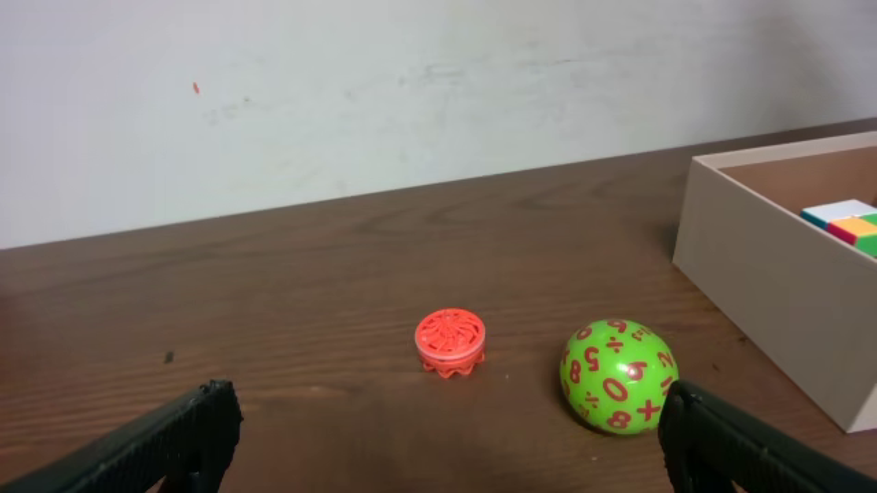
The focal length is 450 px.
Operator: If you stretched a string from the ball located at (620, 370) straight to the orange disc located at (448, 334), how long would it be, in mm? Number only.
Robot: 124
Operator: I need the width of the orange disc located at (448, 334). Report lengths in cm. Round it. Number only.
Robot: 5
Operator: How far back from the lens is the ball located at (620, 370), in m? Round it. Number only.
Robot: 0.23
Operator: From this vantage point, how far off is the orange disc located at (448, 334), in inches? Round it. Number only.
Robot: 13
